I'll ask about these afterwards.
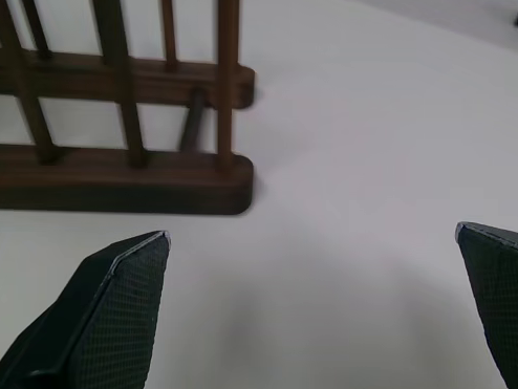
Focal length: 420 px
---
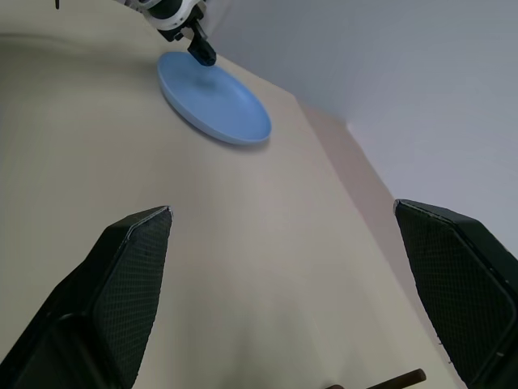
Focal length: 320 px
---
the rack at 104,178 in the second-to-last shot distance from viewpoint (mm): 184
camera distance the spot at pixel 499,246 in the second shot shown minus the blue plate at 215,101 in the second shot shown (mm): -426
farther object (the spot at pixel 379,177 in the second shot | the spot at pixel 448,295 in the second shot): spot at pixel 379,177 in the second shot
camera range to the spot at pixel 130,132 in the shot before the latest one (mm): 181
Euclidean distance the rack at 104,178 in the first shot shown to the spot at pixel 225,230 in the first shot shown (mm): 58
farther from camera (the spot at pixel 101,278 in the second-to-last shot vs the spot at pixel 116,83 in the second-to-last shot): spot at pixel 116,83 in the second-to-last shot
